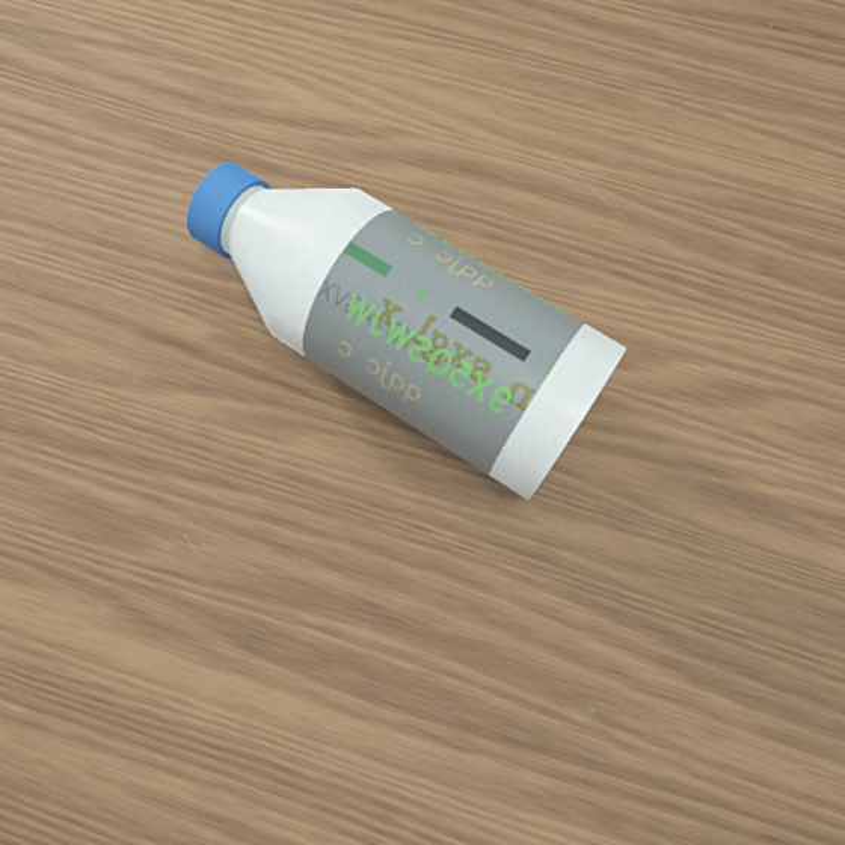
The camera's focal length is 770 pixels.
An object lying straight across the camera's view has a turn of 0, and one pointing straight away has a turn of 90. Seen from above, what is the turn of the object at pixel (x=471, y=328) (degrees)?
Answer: 34
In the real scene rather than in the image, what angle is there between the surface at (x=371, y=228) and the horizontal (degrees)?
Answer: 23
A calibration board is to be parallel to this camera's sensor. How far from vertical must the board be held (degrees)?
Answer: 76
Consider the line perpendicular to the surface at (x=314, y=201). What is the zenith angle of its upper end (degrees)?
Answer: 36
